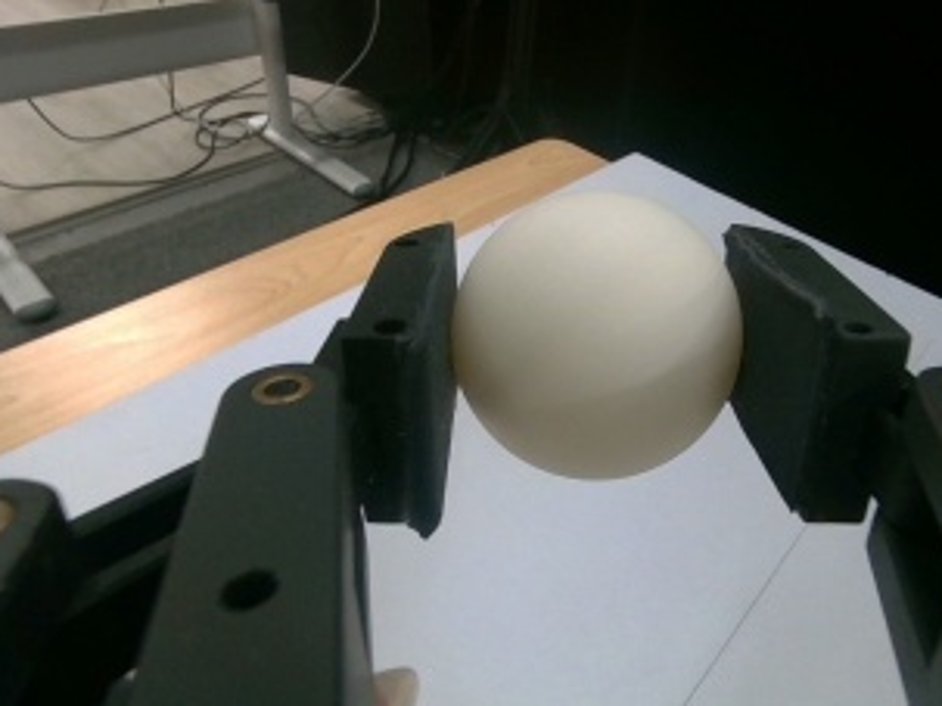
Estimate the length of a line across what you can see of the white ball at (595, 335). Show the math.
Physical size: about 4.4 cm
Opposite edges: (455, 335), (741, 335)
Size in the image = 741 - 455 = 286 px
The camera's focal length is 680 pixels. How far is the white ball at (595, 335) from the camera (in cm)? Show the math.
Distance from the camera = focal length * physical size / size in the image = 680 * 4.4 / 286 = 10.5 cm
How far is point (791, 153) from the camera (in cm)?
125.0
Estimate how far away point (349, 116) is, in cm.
217.7
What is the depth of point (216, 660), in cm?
4.7
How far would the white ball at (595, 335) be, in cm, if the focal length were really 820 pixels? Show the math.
Distance from the camera = focal length * physical size / size in the image = 820 * 4.4 / 286 = 12.6 cm
